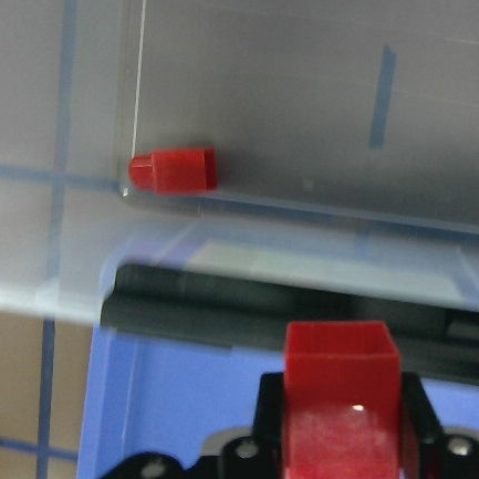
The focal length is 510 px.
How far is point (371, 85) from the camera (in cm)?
36.1
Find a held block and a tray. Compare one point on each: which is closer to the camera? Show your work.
Held block: at (341, 389), depth ≈ 14.2 cm
Tray: at (168, 389), depth ≈ 40.8 cm
Depths: 14.2 < 40.8
Closer to the camera: held block
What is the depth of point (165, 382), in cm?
40.7
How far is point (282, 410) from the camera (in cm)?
13.5
